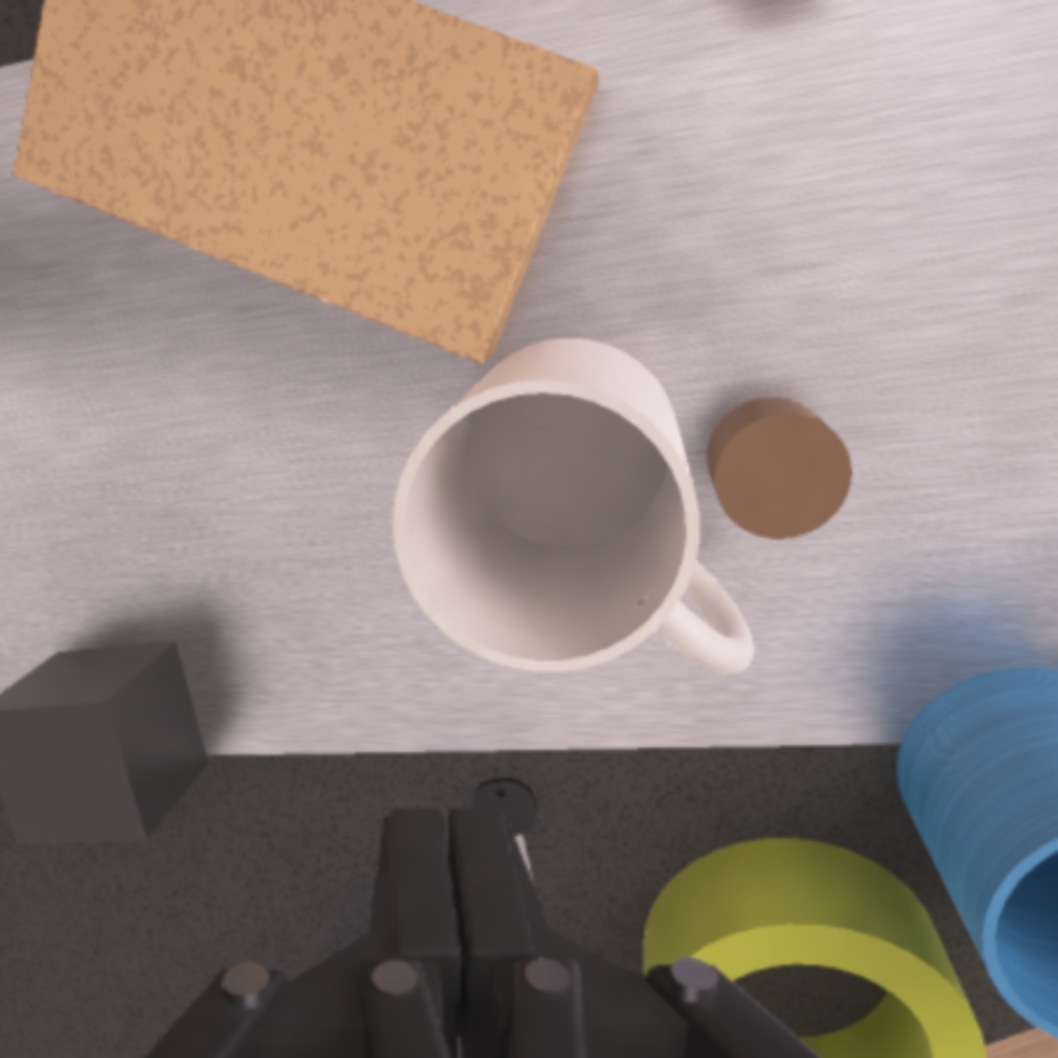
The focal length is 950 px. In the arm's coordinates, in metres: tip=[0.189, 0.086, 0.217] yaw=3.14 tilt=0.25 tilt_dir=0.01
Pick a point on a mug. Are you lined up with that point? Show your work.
Mug: at (561, 519)
Where the gripper would land: (553, 492)
Offset right in the image ≈ 0.003 m
Offset up in the image ≈ -0.010 m
Image right, in the arm's axes = (cos(yaw), sin(yaw)) = (cos(3.14), sin(3.14)) = (-1.000, 0.002)
Image up, in the arm's axes = (-sin(yaw), cos(yaw)) = (-0.002, -1.000)
Move = offset right · image right + offset up · image up = 0.003 · (-1.000, 0.002) + (-0.010) · (-0.002, -1.000) = (-0.003, 0.010) m
Goal = tip + move = (0.189, 0.086) + (-0.003, 0.010) = (0.186, 0.096) m
Length of the move = √((-0.003)² + 0.010²) = 0.010 m
Lined up (within 0.02 m)? 0.010 < 0.02, so yes
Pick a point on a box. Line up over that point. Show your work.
Box: at (316, 145)
Where the gripper would land: (553, 492)
Offset right in the image ≈ -0.076 m
Offset up in the image ≈ 0.109 m
Image right, in the arm's axes = (cos(yaw), sin(yaw)) = (cos(3.14), sin(3.14)) = (-1.000, 0.002)
Image up, in the arm's axes = (-sin(yaw), cos(yaw)) = (-0.002, -1.000)
Move = offset right · image right + offset up · image up = -0.076 · (-1.000, 0.002) + 0.109 · (-0.002, -1.000) = (0.076, -0.109) m
Goal = tip + move = (0.189, 0.086) + (0.076, -0.109) = (0.265, -0.023) m
Length of the move = √(0.076² + (-0.109)²) = 0.133 m
Lined up before moving (within 0.02 m)? 0.133 ≥ 0.02, so no
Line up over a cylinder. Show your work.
Cylinder: at (778, 468)
Where the gripper would land: (553, 492)
Offset right in the image ≈ 0.066 m
Offset up in the image ≈ 0.018 m
Image right, in the arm's axes = (cos(yaw), sin(yaw)) = (cos(3.14), sin(3.14)) = (-1.000, 0.002)
Image up, in the arm's axes = (-sin(yaw), cos(yaw)) = (-0.002, -1.000)
Move = offset right · image right + offset up · image up = 0.066 · (-1.000, 0.002) + 0.018 · (-0.002, -1.000) = (-0.066, -0.018) m
Goal = tip + move = (0.189, 0.086) + (-0.066, -0.018) = (0.123, 0.068) m
Length of the move = √((-0.066)² + (-0.018)²) = 0.068 m
Lined up before moving (within 0.02 m)? 0.068 ≥ 0.02, so no
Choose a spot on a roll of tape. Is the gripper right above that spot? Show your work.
Roll of tape: at (844, 928)
Where the gripper would land: (553, 492)
Offset right in the image ≈ 0.102 m
Offset up in the image ≈ -0.127 m
Image right, in the arm's axes = (cos(yaw), sin(yaw)) = (cos(3.14), sin(3.14)) = (-1.000, 0.002)
Image up, in the arm's axes = (-sin(yaw), cos(yaw)) = (-0.002, -1.000)
Move = offset right · image right + offset up · image up = 0.102 · (-1.000, 0.002) + (-0.127) · (-0.002, -1.000) = (-0.102, 0.127) m
Goal = tip + move = (0.189, 0.086) + (-0.102, 0.127) = (0.087, 0.213) m
Length of the move = √((-0.102)² + 0.127²) = 0.163 m
Lined up (within 0.02 m)? 0.163 ≥ 0.02, so no
